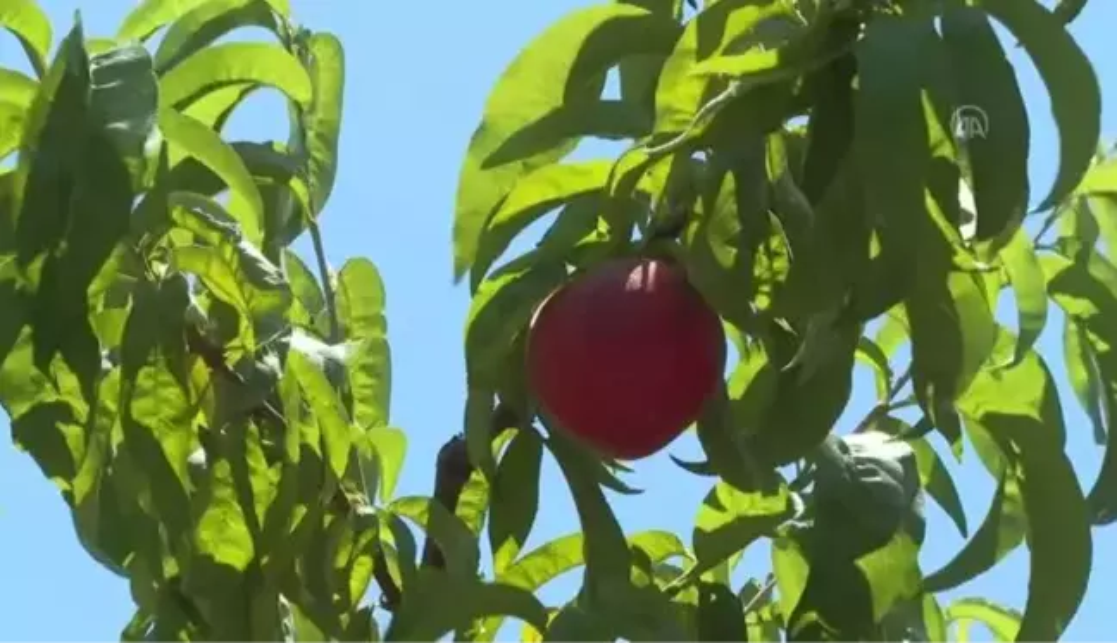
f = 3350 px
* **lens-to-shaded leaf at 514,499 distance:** 1.248 meters
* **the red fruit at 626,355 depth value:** 1.178 meters
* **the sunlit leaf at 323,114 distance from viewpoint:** 1.317 meters
